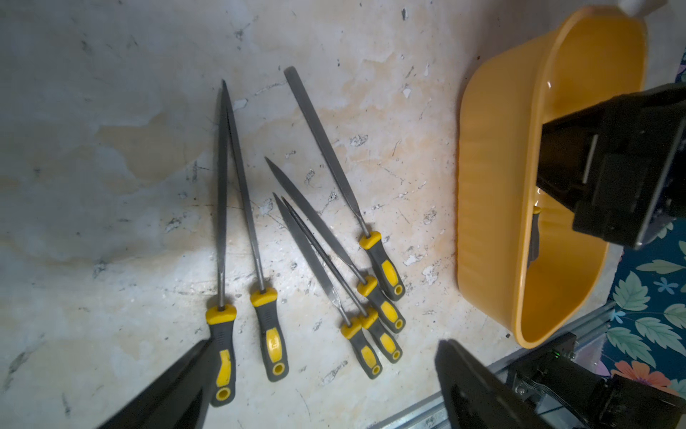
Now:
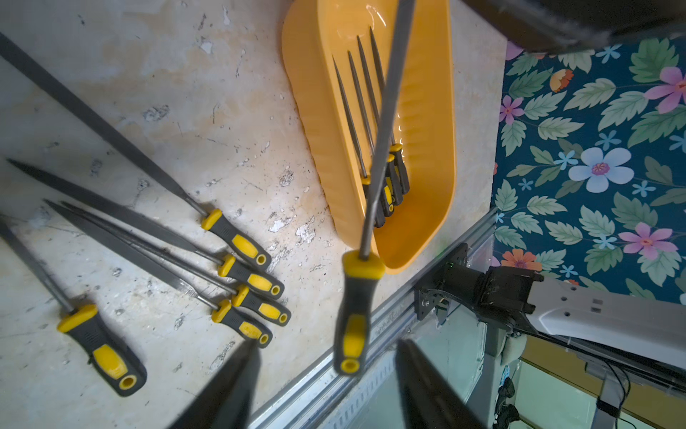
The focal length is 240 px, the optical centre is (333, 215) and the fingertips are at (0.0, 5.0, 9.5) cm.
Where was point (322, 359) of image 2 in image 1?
[407, 412]
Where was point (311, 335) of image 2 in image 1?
[405, 382]
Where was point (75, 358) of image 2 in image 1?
[246, 330]
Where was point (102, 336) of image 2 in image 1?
[274, 320]
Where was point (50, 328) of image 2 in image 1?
[242, 298]
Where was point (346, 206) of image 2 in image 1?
[489, 259]
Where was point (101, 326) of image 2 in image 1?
[275, 310]
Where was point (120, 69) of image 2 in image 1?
[348, 102]
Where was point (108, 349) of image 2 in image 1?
[276, 332]
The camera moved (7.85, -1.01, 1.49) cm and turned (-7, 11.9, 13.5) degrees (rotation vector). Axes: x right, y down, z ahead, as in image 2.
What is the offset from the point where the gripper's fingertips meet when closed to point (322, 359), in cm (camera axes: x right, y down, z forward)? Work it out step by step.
Match in image 1: (407, 412)
Lens distortion: small
Without the rotation = (407, 412) rotated by (7, -11.9, -13.5) degrees = (386, 345)
Shift in x = 386 - 322 = 64 px
Pixels from centre = 386 - 333 = 53 px
Depth = (focal length × move right - pixels from centre × move ahead) / shift = (240 × 7.85 - 53 × 1.49) / 64 = (1884 - 78.97) / 64 = 1805.03 / 64 = 28.2 cm
Right of the camera ≈ -1.4 cm
Down from the camera ≈ 15.9 cm
From the fingertips = (right, down, depth) - fingertips = (-1.4, 15.9, 28.2) - (0.0, 5.0, 9.5) = (-1.4, 10.9, 18.7) cm
If I closed now, would that point be between the fingertips? no
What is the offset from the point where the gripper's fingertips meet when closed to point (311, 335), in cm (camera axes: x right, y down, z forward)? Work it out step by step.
Match in image 1: (405, 382)
Lens distortion: small
Without the rotation = (405, 382) rotated by (7, -11.9, -13.5) degrees = (380, 322)
Shift in x = 380 - 311 = 69 px
Pixels from centre = 380 - 333 = 47 px
Depth = (focal length × move right - pixels from centre × move ahead) / shift = (240 × 7.85 - 47 × 1.49) / 69 = (1884 - 70.03) / 69 = 1813.97 / 69 = 26.3 cm
Right of the camera ≈ -2.5 cm
Down from the camera ≈ 12.3 cm
From the fingertips = (right, down, depth) - fingertips = (-2.5, 12.3, 26.3) - (0.0, 5.0, 9.5) = (-2.5, 7.3, 16.8) cm
If I closed now, would that point be between the fingertips? no
